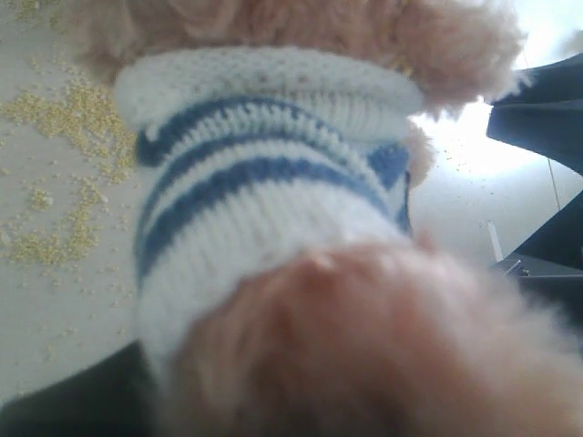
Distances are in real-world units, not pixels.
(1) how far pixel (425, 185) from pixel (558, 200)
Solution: roughly 442 millimetres
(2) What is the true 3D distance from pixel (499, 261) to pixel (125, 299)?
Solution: roughly 481 millimetres
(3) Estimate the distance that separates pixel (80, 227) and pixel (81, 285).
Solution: roughly 29 millimetres
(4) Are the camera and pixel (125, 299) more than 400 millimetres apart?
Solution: nope
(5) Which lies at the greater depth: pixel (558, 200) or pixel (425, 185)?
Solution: pixel (558, 200)
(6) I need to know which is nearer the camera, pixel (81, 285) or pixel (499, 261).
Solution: pixel (81, 285)
